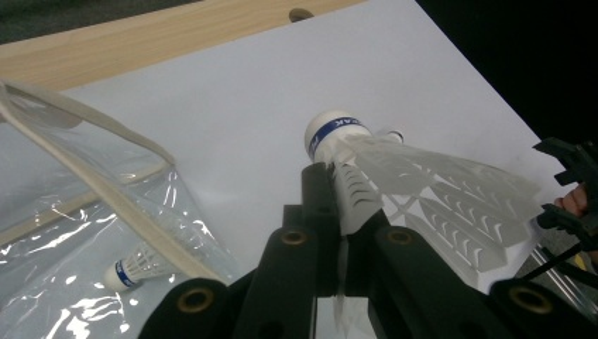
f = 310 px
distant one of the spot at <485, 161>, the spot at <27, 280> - The spot at <485, 161>
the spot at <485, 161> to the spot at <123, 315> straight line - 533 millimeters
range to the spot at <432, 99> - 515 millimeters
